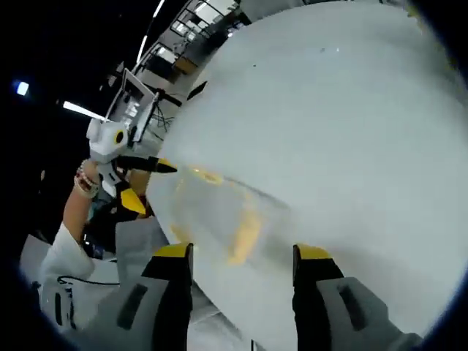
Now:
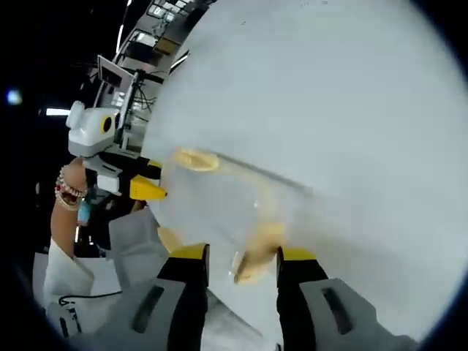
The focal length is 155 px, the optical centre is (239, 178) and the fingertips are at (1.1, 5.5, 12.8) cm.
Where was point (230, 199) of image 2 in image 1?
[227, 208]
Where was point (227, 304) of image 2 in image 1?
[216, 304]
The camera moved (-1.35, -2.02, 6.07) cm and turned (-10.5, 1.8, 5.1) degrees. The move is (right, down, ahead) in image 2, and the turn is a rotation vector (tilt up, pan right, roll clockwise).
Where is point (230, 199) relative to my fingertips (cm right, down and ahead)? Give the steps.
In image 1: (227, 208)
Lens distortion: too large to triangulate
Depth ≈ 21.8 cm
Right of the camera = (x − centre x) × depth ÷ focal length = (230 − 239) × 21.8 ÷ 155 = -1.3 cm
Down from the camera = (y − centre y) × depth ÷ focal length = (199 − 178) × 21.8 ÷ 155 = 3.0 cm
Offset = (right, down, depth) − fingertips = (-1.3, 3.0, 21.8) − (1.1, 5.5, 12.8) = (-2.4, -2.5, 9.0) cm
Between the fingers? no
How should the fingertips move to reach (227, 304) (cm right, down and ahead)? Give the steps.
In image 1: (216, 304)
Lens distortion: large, but it has little effect on this depth
With the camera's turn undone = (216, 304) rotated by (10.5, -1.8, -5.1) degrees = (223, 264)
Shift in y = 264 − 304 = -40 px
Pixels from centre = 264 − 178 = 86 px
Depth = (focal length × move down − pixels from centre × move ahead) ÷ shift = (155 × (-2.02) − 86 × 6.07) ÷ (-40) = (-313.1 − 522.02) ÷ (-40) = -835.12 ÷ (-40) = 20.9 cm
Right of the camera ≈ -2.2 cm
Down from the camera ≈ 22.7 cm
Offset = (right, down, depth) − fingertips = (-2.2, 22.7, 20.9) − (1.1, 5.5, 12.8) = (-3.3, 17.2, 8.1) cm
Between the fingers? no
